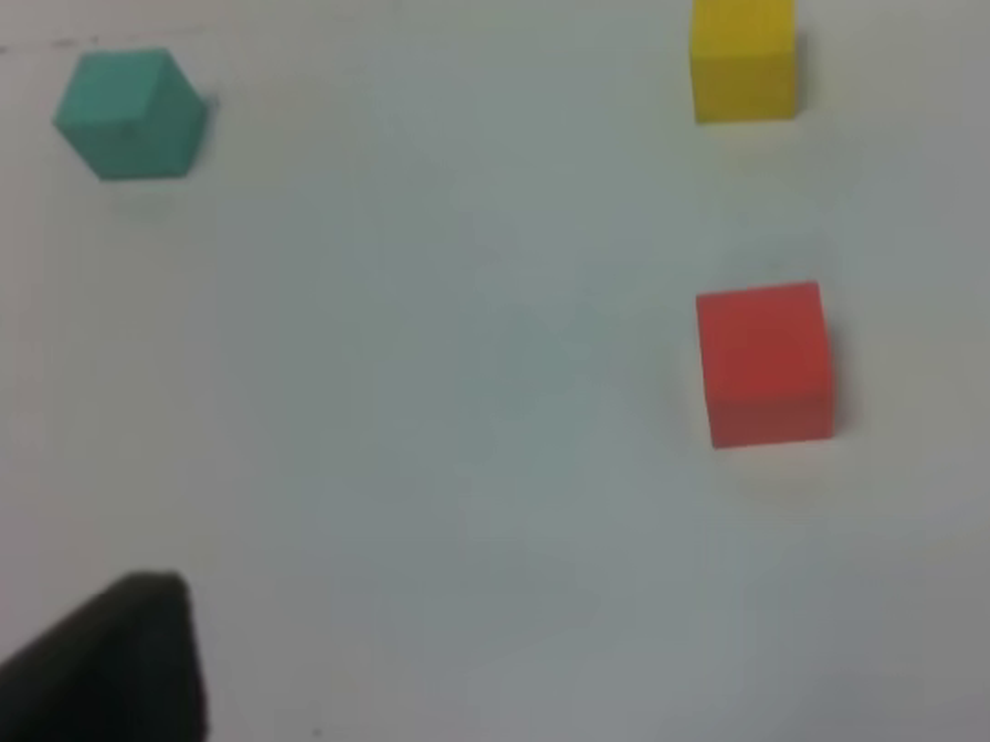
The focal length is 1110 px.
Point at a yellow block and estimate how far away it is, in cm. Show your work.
Pixel: (746, 50)
Edges: (689, 53), (795, 47)
Span in the image = √((795 − 689)² + (53 − 47)²) = 106 px
Real span ≈ 3.9 cm
Distance = focal length × real span / span in the image = 1110 × 3.9 / 106 = 40.8 cm
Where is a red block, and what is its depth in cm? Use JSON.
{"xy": [764, 362], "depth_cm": 35.2}
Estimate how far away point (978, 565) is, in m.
0.349
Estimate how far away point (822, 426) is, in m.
0.369
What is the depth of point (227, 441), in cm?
40.9
